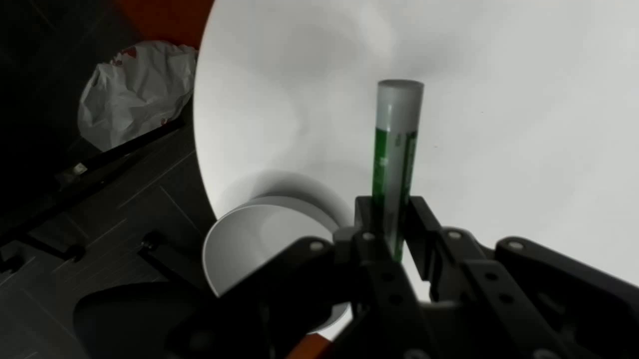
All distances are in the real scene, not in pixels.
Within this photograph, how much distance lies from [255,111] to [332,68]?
0.312 ft

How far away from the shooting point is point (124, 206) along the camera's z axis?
148.0cm

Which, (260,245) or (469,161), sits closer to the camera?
(469,161)

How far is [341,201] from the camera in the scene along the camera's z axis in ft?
1.371

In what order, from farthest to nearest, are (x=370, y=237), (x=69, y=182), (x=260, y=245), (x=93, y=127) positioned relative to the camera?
(x=93, y=127) > (x=69, y=182) > (x=260, y=245) > (x=370, y=237)

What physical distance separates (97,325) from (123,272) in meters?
0.635

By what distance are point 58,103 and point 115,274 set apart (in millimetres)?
773

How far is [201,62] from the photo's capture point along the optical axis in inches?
15.09

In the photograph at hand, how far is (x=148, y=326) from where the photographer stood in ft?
3.294

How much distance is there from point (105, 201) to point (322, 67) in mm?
1442

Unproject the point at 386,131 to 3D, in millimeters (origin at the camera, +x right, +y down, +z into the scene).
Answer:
(25, -20, 146)

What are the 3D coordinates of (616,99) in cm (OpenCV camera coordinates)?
(25.6, -7.0, 31.9)

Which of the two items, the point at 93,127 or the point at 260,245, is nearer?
the point at 260,245

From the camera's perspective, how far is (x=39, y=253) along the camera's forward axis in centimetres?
168.9

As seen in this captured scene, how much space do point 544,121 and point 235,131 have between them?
1.015 feet

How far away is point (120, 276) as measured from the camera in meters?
1.655

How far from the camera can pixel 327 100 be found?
37.4 centimetres

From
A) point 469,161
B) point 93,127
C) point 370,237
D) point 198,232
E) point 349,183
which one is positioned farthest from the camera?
point 198,232

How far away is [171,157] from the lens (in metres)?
1.343

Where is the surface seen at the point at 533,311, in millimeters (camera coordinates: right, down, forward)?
(48, 30, 84)

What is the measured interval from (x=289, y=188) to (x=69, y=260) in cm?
162.3

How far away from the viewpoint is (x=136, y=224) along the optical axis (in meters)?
1.509

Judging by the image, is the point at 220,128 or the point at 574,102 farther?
the point at 220,128
